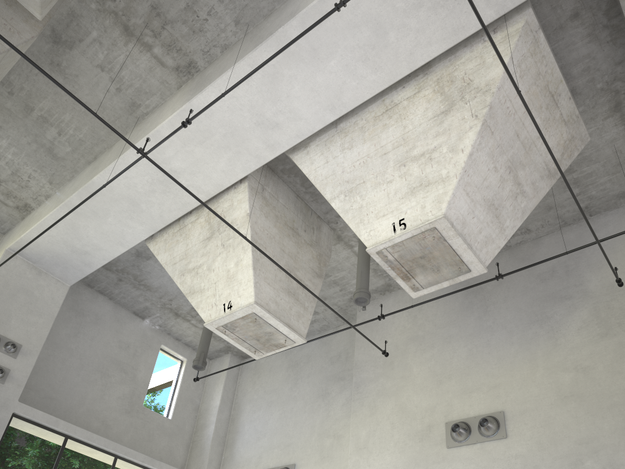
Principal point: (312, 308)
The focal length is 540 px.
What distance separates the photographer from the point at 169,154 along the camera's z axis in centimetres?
828

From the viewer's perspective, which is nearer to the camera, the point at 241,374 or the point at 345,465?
the point at 345,465

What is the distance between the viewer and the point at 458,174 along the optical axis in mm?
6283

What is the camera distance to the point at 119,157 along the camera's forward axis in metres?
8.44

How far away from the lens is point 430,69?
22.6ft

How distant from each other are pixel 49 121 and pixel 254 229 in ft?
13.1

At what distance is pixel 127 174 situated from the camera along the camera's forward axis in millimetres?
8695

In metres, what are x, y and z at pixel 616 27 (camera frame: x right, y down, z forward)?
(3.89, -3.61, 6.87)

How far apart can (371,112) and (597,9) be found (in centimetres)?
302

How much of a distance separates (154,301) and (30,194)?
366 centimetres

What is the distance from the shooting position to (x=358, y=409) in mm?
10629

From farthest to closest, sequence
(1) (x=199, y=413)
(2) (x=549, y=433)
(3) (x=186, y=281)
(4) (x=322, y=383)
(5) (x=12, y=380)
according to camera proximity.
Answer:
(1) (x=199, y=413), (4) (x=322, y=383), (5) (x=12, y=380), (3) (x=186, y=281), (2) (x=549, y=433)

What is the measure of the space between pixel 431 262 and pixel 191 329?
838 cm

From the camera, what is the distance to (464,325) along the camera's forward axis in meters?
10.0

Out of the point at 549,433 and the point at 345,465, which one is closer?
the point at 549,433

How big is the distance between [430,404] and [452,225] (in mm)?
4256

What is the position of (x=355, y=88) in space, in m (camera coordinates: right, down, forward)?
(0.57, -2.91, 7.09)

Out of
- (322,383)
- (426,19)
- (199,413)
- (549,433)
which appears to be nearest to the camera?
(426,19)

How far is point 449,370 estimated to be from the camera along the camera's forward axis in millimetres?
9728

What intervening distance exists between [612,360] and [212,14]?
7.52 metres

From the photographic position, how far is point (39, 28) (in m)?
6.53

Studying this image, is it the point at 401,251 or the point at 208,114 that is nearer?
the point at 401,251

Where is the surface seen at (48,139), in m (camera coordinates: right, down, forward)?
(-4.54, -2.91, 9.21)
